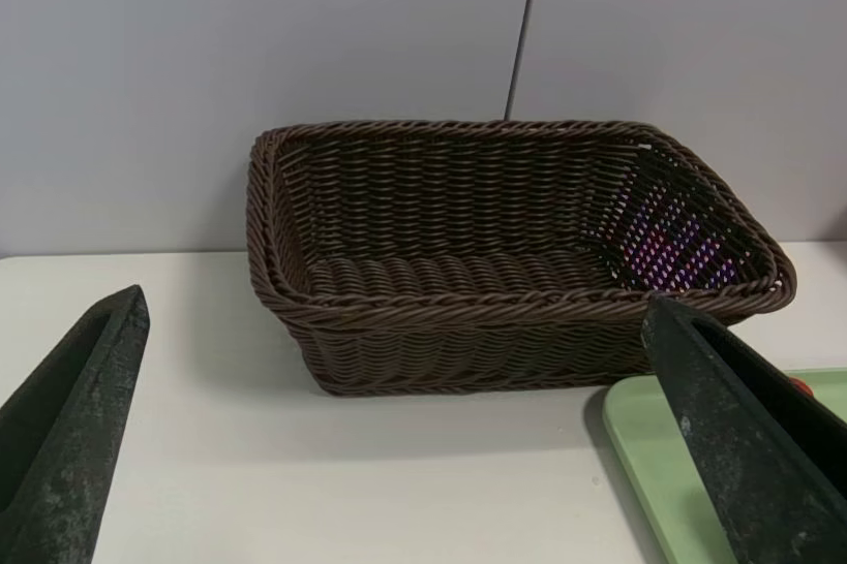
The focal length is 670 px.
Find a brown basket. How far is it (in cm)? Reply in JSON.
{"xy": [508, 254], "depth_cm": 51.7}
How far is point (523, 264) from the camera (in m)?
0.508
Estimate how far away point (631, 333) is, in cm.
37.1
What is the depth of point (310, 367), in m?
0.406
